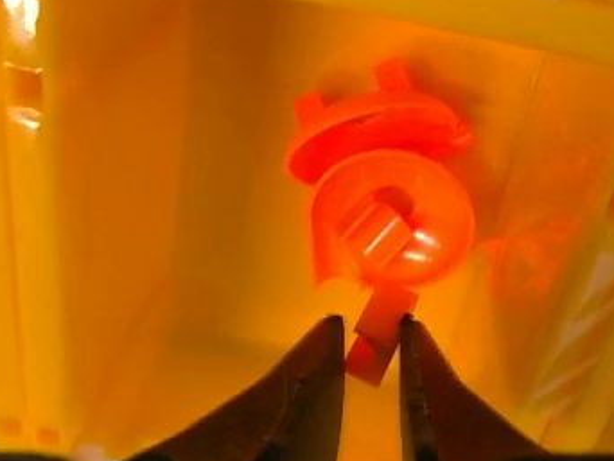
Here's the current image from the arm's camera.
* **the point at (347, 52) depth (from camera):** 193 mm
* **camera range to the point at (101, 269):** 169 mm
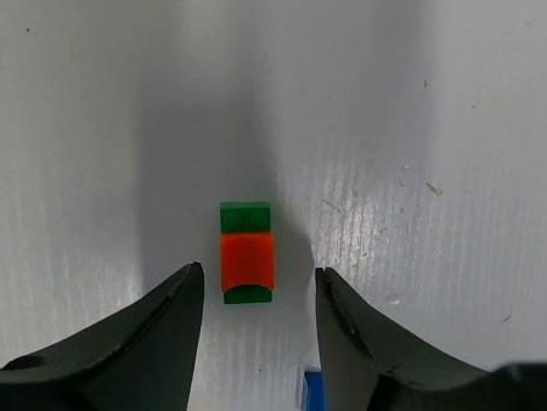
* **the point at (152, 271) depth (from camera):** 157 mm
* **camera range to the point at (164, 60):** 145 mm
